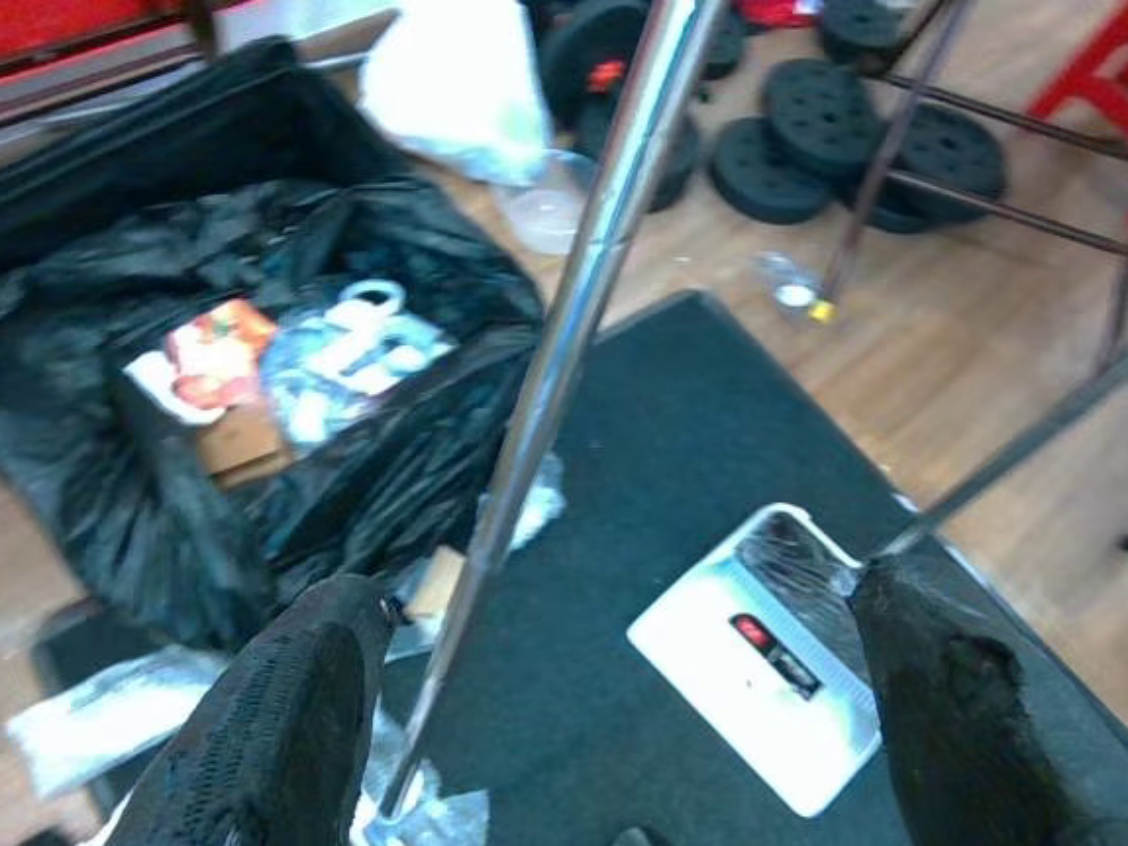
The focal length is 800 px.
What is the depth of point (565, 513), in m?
0.900
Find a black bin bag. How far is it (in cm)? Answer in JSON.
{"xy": [244, 185], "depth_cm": 82.0}
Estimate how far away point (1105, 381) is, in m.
0.543
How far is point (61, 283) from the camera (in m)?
0.693
